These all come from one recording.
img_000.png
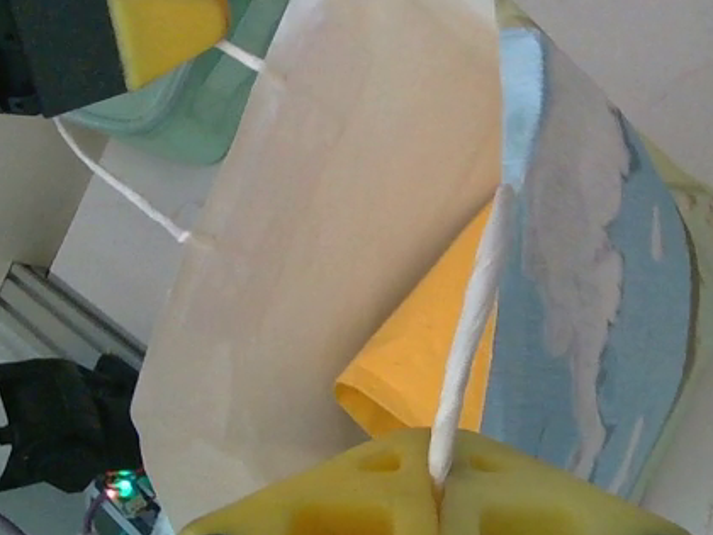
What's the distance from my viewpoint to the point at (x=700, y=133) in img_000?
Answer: It's 40.1 centimeters away.
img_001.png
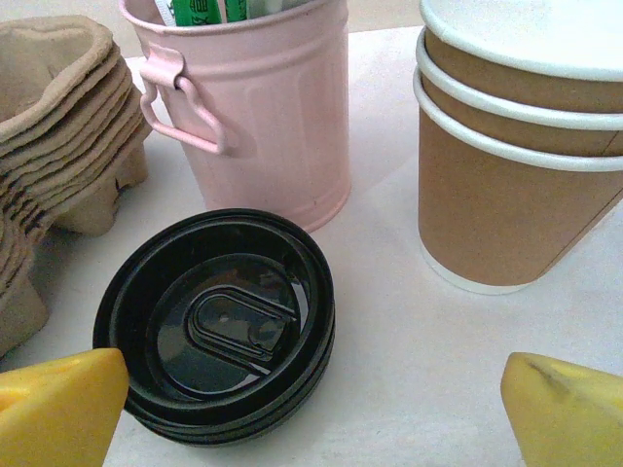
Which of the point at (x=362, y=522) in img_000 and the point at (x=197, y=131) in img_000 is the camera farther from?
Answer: The point at (x=197, y=131) in img_000 is the farther one.
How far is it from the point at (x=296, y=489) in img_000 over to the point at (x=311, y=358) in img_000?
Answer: My estimate is 20.1 centimeters.
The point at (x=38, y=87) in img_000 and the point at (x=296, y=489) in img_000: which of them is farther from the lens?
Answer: Farther: the point at (x=38, y=87) in img_000
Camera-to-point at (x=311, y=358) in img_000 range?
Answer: About 27.6 centimeters.
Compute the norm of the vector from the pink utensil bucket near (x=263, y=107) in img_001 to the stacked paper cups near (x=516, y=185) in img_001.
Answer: My estimate is 9.4 centimeters.
